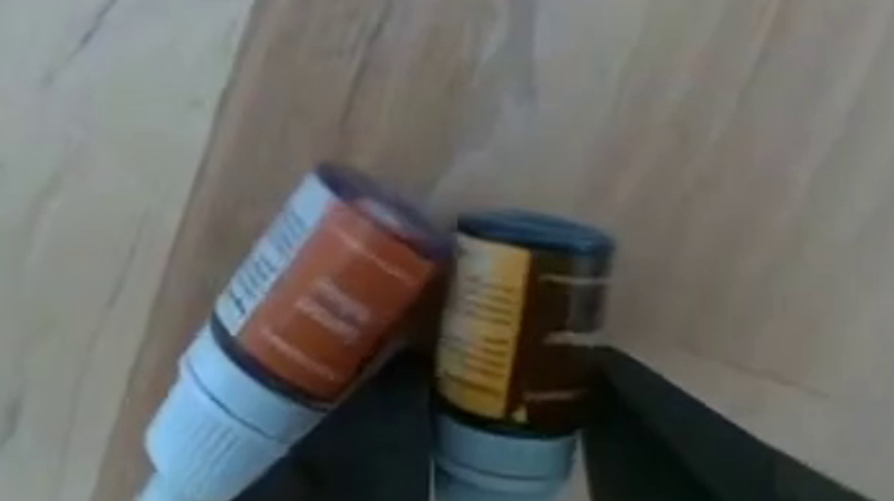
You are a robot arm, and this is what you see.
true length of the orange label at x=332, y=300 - 20 mm
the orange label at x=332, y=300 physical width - 13 mm
